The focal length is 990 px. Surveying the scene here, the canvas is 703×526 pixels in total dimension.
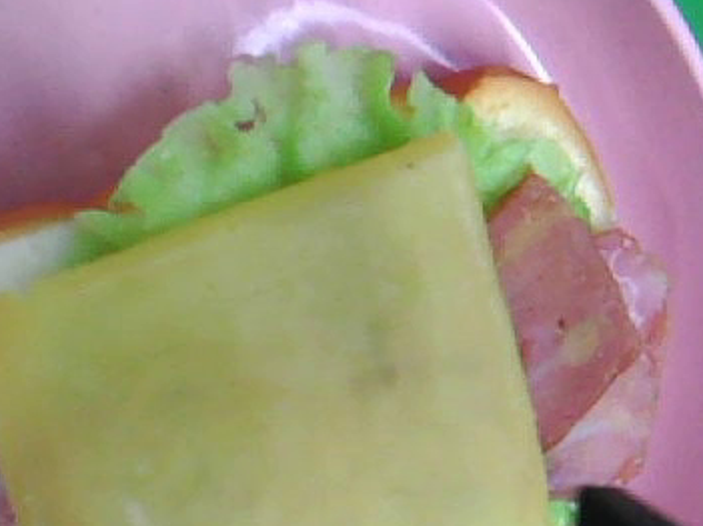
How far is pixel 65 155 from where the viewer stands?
156 millimetres

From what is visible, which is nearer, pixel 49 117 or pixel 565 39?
pixel 49 117

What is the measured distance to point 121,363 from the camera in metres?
0.13

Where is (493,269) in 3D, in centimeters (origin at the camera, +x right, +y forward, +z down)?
(2.3, 16.6, 0.1)

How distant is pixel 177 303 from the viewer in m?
0.14

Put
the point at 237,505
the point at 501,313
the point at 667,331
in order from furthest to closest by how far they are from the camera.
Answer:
the point at 667,331 > the point at 501,313 > the point at 237,505

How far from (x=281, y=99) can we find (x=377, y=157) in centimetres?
1.7

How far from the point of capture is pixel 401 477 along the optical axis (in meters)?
0.16

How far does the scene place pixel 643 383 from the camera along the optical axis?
194 mm

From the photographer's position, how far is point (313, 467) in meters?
0.15

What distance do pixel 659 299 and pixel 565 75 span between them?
4.6 cm

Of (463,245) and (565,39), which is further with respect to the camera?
(565,39)

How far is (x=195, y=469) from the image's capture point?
0.14 m

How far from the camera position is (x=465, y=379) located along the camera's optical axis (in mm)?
161

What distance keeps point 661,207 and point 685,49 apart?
0.03 metres

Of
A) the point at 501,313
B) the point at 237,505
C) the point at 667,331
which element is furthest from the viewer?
the point at 667,331

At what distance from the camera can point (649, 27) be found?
0.18m

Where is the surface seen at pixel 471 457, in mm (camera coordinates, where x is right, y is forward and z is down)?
(20, 163, 32)

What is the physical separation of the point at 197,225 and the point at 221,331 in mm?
15

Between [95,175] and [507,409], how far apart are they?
0.08 metres

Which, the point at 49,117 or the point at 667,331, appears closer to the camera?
the point at 49,117

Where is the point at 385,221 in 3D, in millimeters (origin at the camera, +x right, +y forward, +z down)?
(5, 152, -6)
